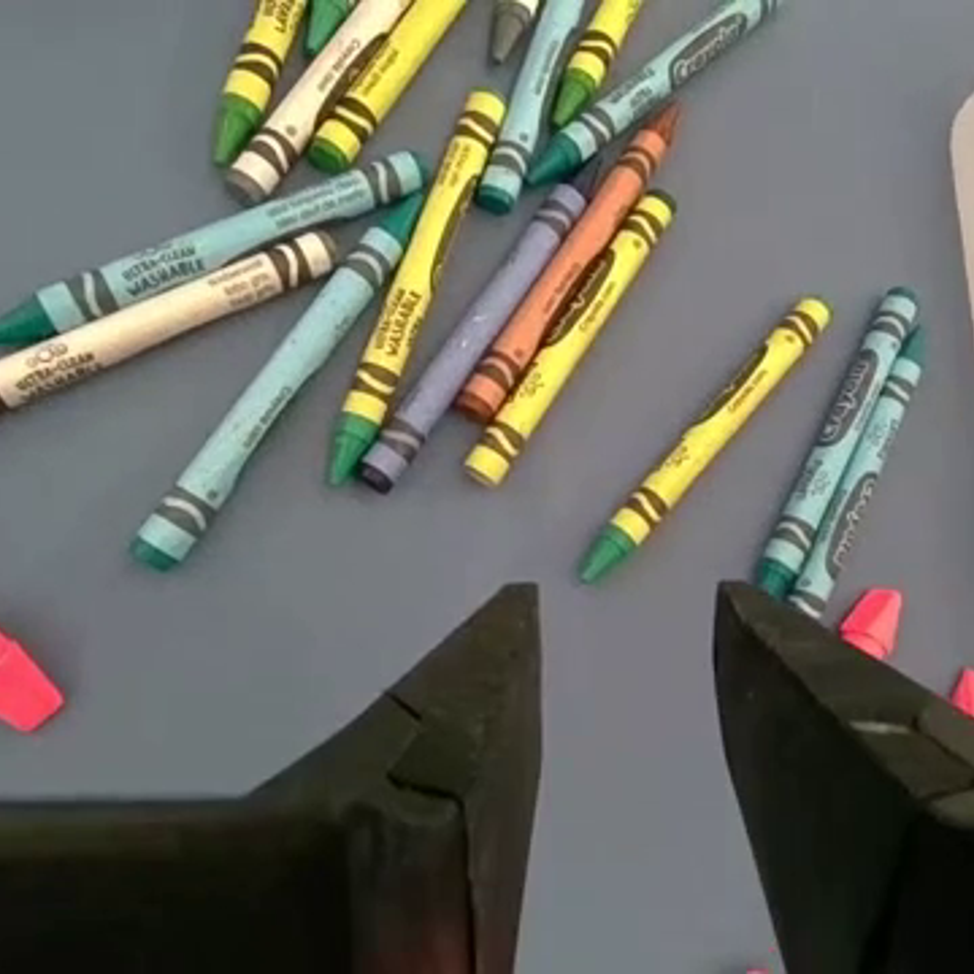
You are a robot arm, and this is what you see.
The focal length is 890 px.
Considering only the image's vertical axis, to reach the teal crayon at column 182, row 518, which way does the orange crayon at column 507, row 361 need to move?
down
To reach the orange crayon at column 507, row 361, which way would the teal crayon at column 182, row 518 need to slide across the image, right or left?
right
